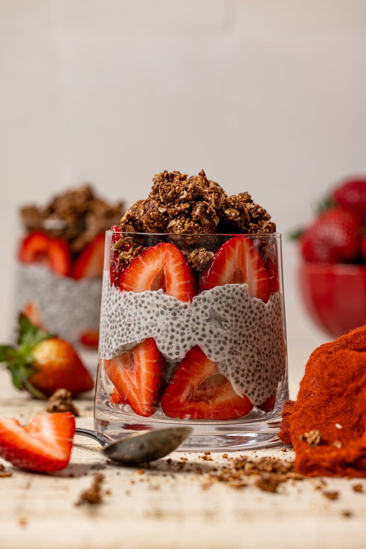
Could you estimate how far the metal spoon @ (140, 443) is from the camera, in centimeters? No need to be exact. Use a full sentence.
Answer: The metal spoon @ (140, 443) is at a depth of 41 centimeters.
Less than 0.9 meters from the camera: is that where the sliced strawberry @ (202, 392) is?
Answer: yes
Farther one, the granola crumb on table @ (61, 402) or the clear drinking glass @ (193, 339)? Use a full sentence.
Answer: Of the granola crumb on table @ (61, 402) and the clear drinking glass @ (193, 339), the more distant from the viewpoint is the granola crumb on table.
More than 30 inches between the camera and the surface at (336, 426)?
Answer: no
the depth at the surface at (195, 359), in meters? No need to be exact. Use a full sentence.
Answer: The surface at (195, 359) lies at roughly 0.43 meters from the camera.
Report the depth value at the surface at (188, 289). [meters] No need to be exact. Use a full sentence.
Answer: Measured from the camera, the surface at (188, 289) is 0.43 meters away.
